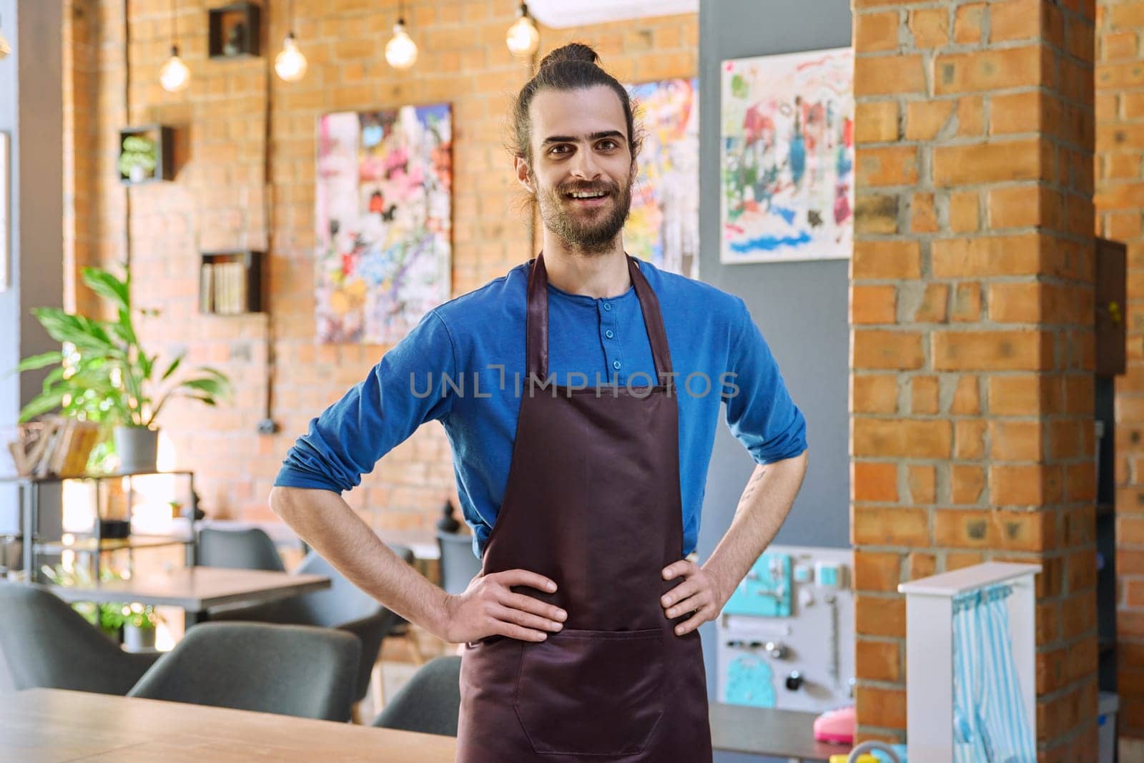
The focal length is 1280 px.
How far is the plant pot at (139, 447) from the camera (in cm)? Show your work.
Edge pixels: (136, 425), (136, 473)
Physical size ≈ 17.3 cm
Size in pixels = 473 − 425 = 48 px
Distance = focal length × physical size ÷ size in pixels = 1280 × 17.3 ÷ 48 = 461.3 cm
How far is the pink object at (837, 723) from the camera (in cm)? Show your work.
Edge pixels: (812, 725), (856, 725)
Physical size ≈ 9.1 cm
Size in pixels = 856 − 812 = 44 px
Distance = focal length × physical size ÷ size in pixels = 1280 × 9.1 ÷ 44 = 264.7 cm
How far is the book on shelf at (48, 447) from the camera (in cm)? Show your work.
Edge pixels: (9, 445), (95, 445)
Physical size ≈ 29.9 cm
Size in pixels = 95 − 9 = 86 px
Distance = focal length × physical size ÷ size in pixels = 1280 × 29.9 ÷ 86 = 445.0 cm
